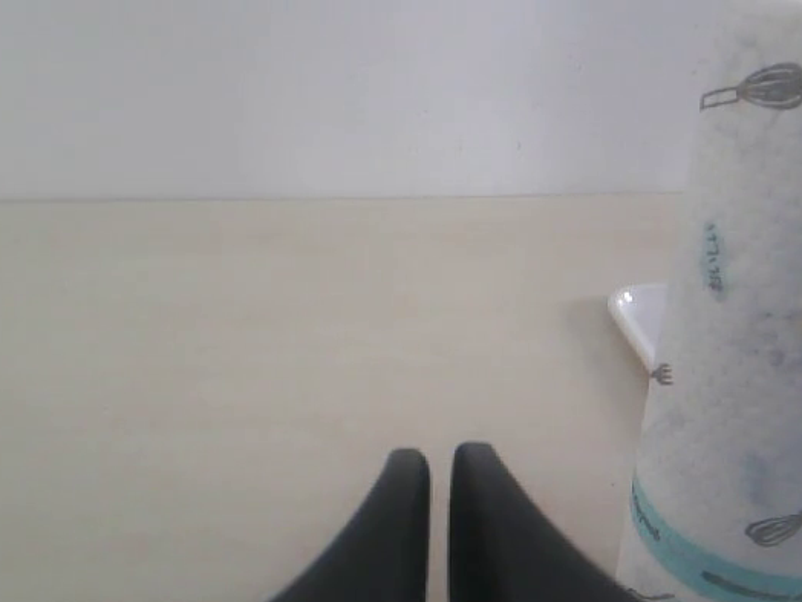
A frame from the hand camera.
1. Quick question: the dark whisk drawing at <776, 88> or the white tray at <634, 305>, which is closer to the gripper's fingertips?
The dark whisk drawing.
2. Are the fingertips left or right of the paper towel roll at <787, 422> from this viewpoint?
Left.
3. To end up at the paper towel roll at <787, 422>, does the white tray at <634, 305> have to move farther from the camera or closer to it?
Closer.
4. Answer up or down. In the frame, which way is the paper towel roll at <787, 422> from the white tray at <634, 305>?
Down.
